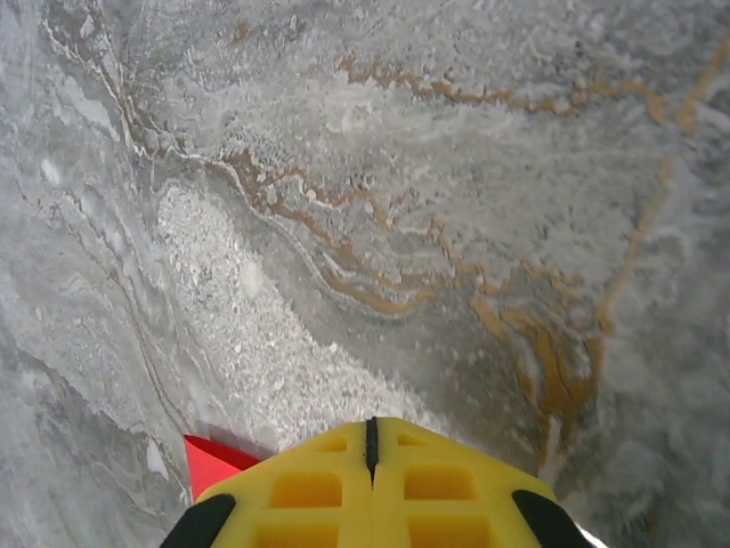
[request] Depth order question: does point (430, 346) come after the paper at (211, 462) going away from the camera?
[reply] no
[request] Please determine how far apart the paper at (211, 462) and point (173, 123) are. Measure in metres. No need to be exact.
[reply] approx. 0.13 metres
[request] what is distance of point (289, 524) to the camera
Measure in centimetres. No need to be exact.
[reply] approx. 6 centimetres
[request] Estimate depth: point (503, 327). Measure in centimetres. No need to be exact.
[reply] approx. 9 centimetres
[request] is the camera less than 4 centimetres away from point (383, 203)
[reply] no
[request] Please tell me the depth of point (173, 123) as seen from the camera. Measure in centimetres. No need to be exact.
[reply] approx. 16 centimetres
